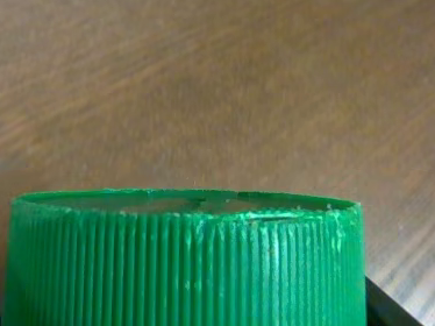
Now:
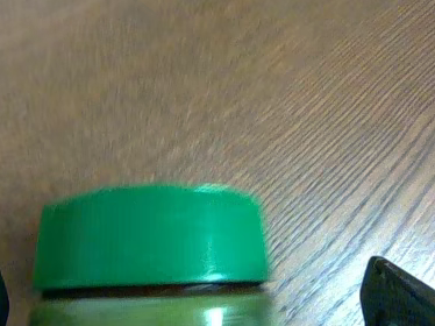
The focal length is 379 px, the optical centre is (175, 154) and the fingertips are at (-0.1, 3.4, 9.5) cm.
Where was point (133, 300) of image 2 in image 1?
out of view
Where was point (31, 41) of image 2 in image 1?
[94, 106]
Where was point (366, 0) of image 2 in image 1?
[397, 80]
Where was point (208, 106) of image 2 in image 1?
[248, 173]
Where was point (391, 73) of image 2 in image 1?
[420, 150]
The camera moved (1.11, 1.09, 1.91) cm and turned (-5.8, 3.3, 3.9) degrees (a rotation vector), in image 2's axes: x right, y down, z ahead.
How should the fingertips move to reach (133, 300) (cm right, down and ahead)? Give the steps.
Same point in image 1: out of view, so can't triangulate
Estimated depth: about 7.6 cm
Right of the camera = (x - centre x) * depth / focal length = (133 - 175) * 7.6 / 379 = -0.8 cm
Down from the camera = (y - centre y) * depth / focal length = (300 - 154) * 7.6 / 379 = 2.9 cm
From the fingertips = (right, down, depth) - fingertips = (-0.8, 2.9, 7.6) - (-0.1, 3.4, 9.5) = (-0.7, -0.5, -1.9) cm
If I closed now, would that point be between the fingertips? maybe
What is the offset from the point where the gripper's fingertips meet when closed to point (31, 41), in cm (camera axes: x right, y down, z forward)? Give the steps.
Same point in image 1: (94, 106)
Lens distortion: small
With the camera's turn undone = (94, 106) rotated by (5.8, -3.3, -3.9) degrees = (65, 72)
Shift in x = 65 - 31 = 34 px
Pixels from centre = 65 - 175 = -110 px
Depth = (focal length * move right - pixels from centre * move ahead) / shift = (379 * 1.11 - (-110) * 1.91) / 34 = (420.69 - (-210.1)) / 34 = 630.79 / 34 = 18.6 cm
Right of the camera = (x - centre x) * depth / focal length = (31 - 175) * 18.6 / 379 = -7.1 cm
Down from the camera = (y - centre y) * depth / focal length = (41 - 154) * 18.6 / 379 = -5.5 cm
From the fingertips = (right, down, depth) - fingertips = (-7.1, -5.5, 18.6) - (-0.1, 3.4, 9.5) = (-7.0, -8.9, 9.1) cm
If I closed now, would that point be between the fingertips? no
